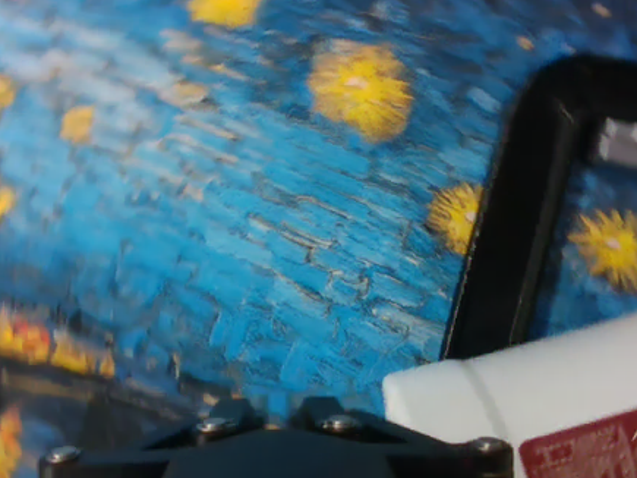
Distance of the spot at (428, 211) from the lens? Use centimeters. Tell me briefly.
Seen from the camera, the spot at (428, 211) lies at a depth of 41.2 cm.
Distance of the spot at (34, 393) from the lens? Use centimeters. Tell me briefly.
Seen from the camera, the spot at (34, 393) lies at a depth of 41.2 cm.
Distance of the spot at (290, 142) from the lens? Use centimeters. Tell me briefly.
Seen from the camera, the spot at (290, 142) lies at a depth of 40.7 cm.
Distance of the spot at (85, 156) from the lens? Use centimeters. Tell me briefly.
Seen from the camera, the spot at (85, 156) lies at a depth of 40.3 cm.
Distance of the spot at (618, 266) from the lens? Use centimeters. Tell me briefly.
Seen from the camera, the spot at (618, 266) lies at a depth of 41.5 cm.
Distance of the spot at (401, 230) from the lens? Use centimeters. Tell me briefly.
Seen from the camera, the spot at (401, 230) lies at a depth of 41.2 cm.
